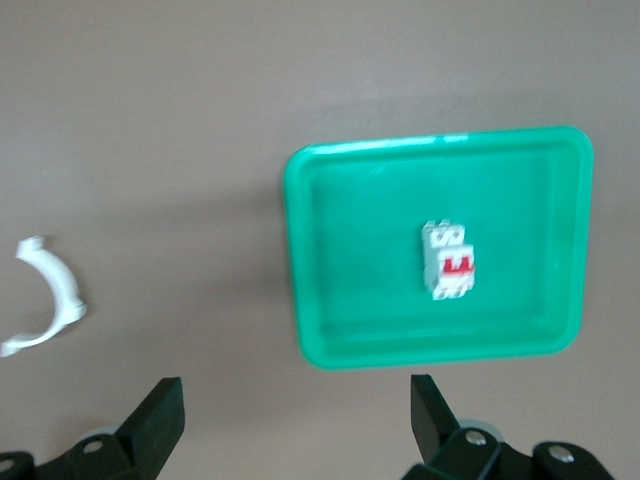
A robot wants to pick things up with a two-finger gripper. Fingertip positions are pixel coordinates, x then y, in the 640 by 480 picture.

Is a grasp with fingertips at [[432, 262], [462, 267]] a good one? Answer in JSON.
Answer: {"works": false, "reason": "too_narrow"}

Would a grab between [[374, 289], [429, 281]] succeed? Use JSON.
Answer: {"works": false, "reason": "finger_hits_object"}

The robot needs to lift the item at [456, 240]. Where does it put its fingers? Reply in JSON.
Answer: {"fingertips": [[416, 278], [479, 246]]}

